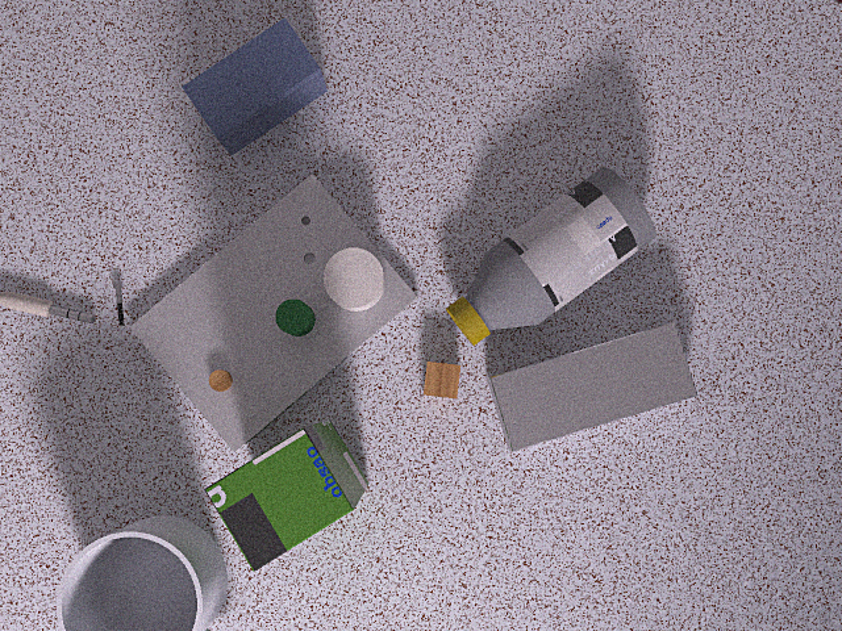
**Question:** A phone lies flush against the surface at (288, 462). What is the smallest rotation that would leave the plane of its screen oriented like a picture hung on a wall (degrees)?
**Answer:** 90°

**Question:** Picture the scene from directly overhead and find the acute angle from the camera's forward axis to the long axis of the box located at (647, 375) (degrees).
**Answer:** 74°

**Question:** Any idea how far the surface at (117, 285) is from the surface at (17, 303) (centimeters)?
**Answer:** 6 cm

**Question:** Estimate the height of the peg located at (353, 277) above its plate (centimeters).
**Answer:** 3 cm

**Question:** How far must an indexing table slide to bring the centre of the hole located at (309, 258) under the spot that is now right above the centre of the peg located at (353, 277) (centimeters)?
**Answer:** 3 cm

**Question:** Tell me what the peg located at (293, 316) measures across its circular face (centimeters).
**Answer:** 2 cm

